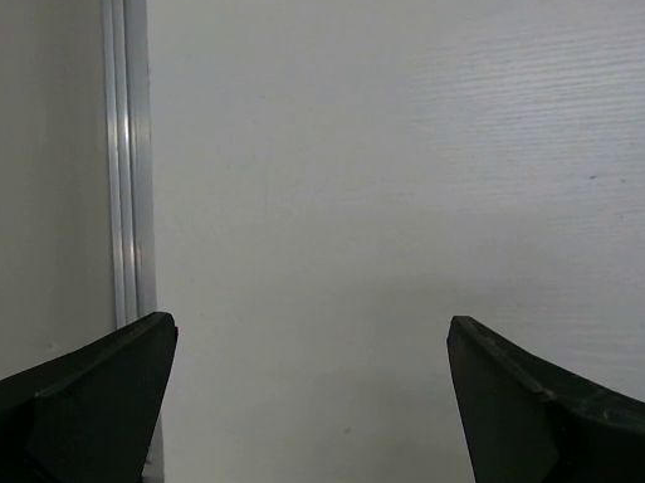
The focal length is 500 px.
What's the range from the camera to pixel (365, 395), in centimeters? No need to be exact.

The camera is 32 centimeters from pixel (365, 395).

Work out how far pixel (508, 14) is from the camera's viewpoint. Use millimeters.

Depth: 292 millimeters.

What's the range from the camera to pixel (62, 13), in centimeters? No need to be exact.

I'd say 42 centimeters.

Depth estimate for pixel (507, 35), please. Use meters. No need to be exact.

Its depth is about 0.29 meters.

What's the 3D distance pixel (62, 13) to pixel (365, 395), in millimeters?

My estimate is 392 millimeters.

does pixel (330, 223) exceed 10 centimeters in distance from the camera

Yes

